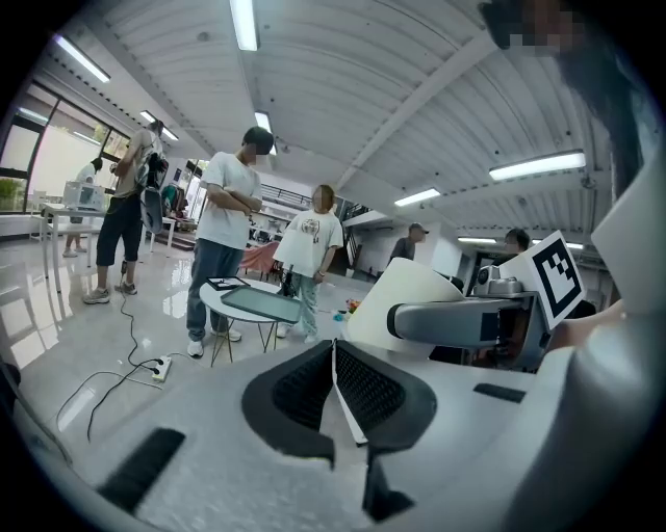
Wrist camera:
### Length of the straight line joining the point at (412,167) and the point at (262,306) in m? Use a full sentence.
The distance of the point at (412,167) from the point at (262,306) is about 3.27 m.

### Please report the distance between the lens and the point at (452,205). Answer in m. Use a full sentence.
The distance from the camera to the point at (452,205) is 3.12 m.

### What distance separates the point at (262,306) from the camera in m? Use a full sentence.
The distance between the camera and the point at (262,306) comes out to 0.63 m.

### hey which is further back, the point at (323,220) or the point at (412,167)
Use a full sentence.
Of the point at (323,220) and the point at (412,167), the one farther from the camera is the point at (412,167).

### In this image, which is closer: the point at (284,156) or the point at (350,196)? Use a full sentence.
Measured from the camera, the closer of the point at (284,156) and the point at (350,196) is the point at (284,156).

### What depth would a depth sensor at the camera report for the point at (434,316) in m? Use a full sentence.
The point at (434,316) sits 0.09 m from the camera.

